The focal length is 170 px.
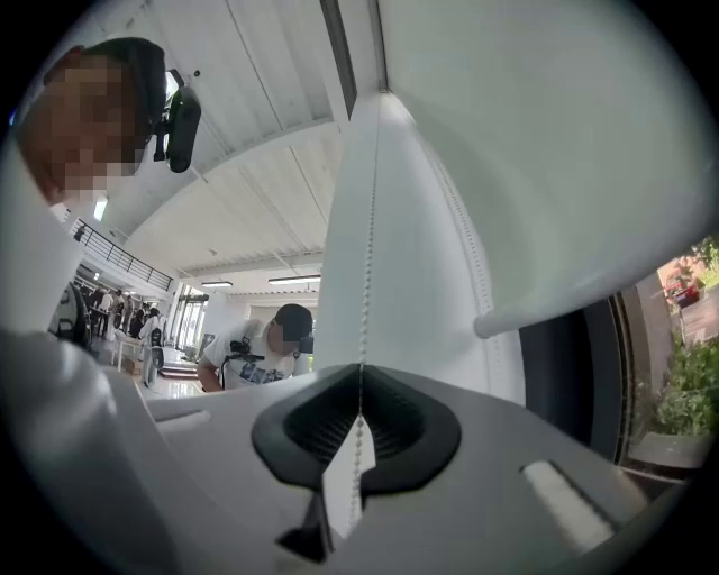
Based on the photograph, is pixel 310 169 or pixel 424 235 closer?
pixel 424 235

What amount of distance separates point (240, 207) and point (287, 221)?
65.7 centimetres

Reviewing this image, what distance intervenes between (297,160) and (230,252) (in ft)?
8.26

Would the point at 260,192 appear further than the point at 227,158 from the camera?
Yes

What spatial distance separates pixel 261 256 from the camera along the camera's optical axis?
9.951 feet

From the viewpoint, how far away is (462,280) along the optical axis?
0.19 m

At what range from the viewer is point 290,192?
172.9 cm

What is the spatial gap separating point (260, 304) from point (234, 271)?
70.80 inches

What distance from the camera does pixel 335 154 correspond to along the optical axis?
4.363 feet

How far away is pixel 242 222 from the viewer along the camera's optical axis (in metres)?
2.13

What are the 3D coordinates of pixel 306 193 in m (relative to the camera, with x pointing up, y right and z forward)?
(1.047, -0.629, 1.756)

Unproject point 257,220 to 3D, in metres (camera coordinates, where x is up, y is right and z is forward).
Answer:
(0.921, -1.475, 2.122)

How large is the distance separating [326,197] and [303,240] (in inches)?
39.34

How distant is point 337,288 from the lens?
203 mm

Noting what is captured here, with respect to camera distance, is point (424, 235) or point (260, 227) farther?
point (260, 227)

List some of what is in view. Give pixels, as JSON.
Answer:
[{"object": "rounded white bottom bar", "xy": [583, 298]}]

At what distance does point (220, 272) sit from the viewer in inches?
130.65

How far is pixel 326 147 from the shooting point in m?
1.26
